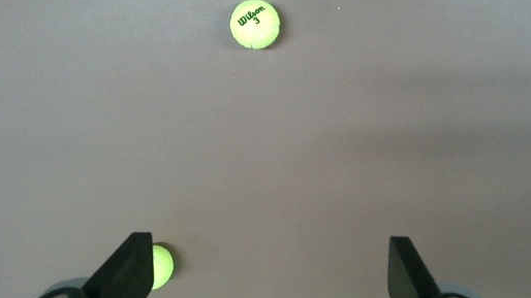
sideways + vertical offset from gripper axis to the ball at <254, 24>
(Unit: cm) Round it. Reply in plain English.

The horizontal and vertical correction to target the ball at <254, 24> is 5cm left and 14cm up.

